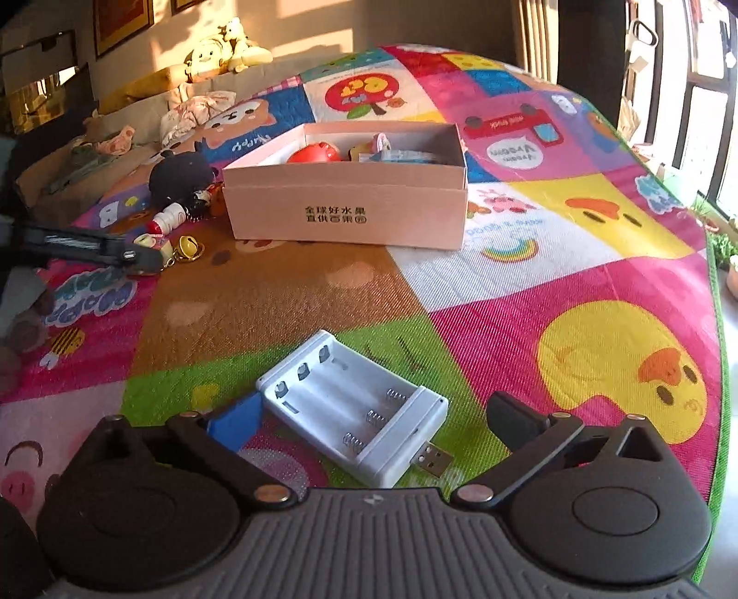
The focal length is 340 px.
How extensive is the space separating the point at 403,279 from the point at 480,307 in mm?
56

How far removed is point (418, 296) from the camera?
0.220 meters

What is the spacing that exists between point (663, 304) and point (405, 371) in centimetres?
21.1

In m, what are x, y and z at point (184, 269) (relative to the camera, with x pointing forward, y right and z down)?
(0.261, -0.160, -0.035)

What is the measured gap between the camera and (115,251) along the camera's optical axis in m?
0.177

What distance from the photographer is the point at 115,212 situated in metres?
0.393

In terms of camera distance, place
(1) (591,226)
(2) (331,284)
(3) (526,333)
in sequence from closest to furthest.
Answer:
(3) (526,333) → (2) (331,284) → (1) (591,226)

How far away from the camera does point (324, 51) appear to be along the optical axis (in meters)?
1.200

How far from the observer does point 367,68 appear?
1.784 feet

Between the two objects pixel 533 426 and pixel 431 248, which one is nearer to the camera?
pixel 533 426

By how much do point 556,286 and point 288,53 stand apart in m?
1.630

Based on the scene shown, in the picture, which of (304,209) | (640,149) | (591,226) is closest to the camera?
(304,209)

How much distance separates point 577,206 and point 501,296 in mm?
224

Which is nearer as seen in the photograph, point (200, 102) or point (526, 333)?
point (526, 333)

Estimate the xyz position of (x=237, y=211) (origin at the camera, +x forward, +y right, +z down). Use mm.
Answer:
(273, -116, -86)

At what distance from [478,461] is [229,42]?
1.879 metres

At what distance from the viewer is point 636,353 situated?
16.7 centimetres

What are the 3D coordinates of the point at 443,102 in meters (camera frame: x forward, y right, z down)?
(0.480, 0.116, -0.339)

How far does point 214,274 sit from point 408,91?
463 millimetres

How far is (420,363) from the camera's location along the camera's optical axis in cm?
17.7

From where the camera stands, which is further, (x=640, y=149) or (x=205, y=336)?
(x=640, y=149)

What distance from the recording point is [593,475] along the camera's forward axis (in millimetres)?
55

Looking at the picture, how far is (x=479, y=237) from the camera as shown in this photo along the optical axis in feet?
0.891
